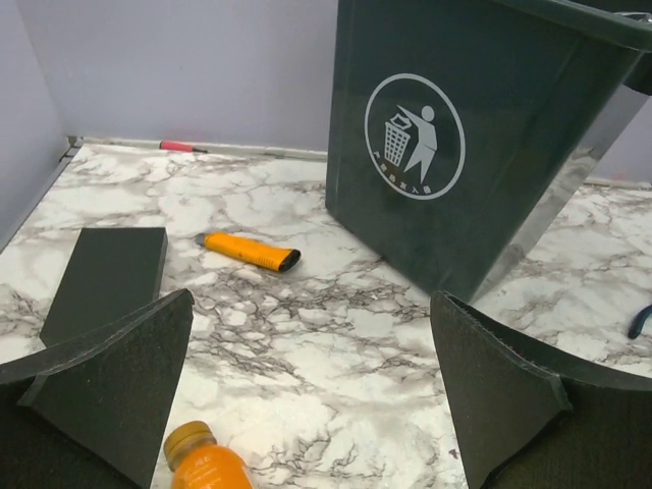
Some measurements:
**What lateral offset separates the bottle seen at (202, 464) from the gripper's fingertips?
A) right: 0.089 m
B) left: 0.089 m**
B

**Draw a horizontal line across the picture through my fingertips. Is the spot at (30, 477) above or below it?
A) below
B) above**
A

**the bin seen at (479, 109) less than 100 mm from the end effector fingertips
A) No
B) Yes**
A

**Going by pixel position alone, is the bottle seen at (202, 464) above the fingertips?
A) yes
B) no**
B

